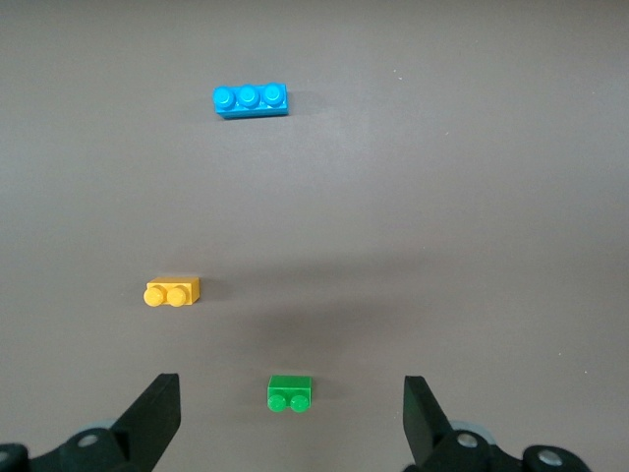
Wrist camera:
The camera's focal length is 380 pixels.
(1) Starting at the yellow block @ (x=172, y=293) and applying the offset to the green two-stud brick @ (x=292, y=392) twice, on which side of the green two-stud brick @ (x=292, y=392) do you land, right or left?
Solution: Right
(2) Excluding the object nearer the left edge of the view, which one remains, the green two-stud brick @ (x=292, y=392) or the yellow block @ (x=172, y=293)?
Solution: The green two-stud brick
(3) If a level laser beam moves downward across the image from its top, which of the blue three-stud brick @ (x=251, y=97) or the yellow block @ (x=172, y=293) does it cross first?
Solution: The blue three-stud brick
